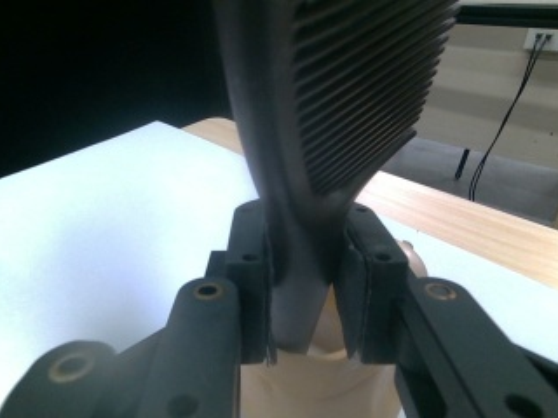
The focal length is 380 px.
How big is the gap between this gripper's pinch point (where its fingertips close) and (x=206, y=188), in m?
0.28

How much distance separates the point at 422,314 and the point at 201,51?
4.904 ft

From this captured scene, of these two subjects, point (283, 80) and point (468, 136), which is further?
point (468, 136)

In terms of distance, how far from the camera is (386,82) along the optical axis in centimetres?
6.6

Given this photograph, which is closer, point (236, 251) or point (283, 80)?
point (283, 80)

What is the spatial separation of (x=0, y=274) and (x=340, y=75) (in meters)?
0.33

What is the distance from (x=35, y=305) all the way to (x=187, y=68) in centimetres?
125.7

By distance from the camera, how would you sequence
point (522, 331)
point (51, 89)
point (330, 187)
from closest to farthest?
point (330, 187) → point (522, 331) → point (51, 89)

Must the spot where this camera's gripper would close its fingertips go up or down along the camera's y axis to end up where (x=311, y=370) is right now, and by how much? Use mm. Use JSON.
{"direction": "down", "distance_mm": 40}

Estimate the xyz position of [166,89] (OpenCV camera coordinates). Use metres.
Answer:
(-0.395, -0.420, 1.314)

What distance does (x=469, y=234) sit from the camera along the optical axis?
0.33 meters

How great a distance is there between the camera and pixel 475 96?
1.25 m

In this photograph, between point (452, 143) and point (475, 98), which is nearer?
point (475, 98)

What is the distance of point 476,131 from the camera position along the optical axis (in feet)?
4.25

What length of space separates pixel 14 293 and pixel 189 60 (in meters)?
1.25

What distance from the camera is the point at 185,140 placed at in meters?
0.48

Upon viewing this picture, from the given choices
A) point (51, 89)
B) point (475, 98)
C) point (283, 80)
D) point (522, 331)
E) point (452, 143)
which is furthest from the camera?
point (452, 143)

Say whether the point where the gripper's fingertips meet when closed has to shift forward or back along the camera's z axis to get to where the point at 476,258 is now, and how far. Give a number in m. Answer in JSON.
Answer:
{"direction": "forward", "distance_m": 0.162}

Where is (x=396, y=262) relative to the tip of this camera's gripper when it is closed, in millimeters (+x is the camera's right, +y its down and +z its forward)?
(18, 4, -38)

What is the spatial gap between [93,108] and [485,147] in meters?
1.28

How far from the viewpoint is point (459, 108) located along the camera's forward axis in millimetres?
1302

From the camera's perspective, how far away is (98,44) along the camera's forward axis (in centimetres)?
111.3

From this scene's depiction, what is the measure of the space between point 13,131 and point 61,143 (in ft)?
0.42

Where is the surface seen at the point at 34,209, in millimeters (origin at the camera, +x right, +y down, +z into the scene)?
(-242, 1, 364)

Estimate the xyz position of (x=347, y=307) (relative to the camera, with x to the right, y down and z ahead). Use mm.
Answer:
(16, 22, 87)

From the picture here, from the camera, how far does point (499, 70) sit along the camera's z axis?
3.835 feet

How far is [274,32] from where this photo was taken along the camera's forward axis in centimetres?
4.7
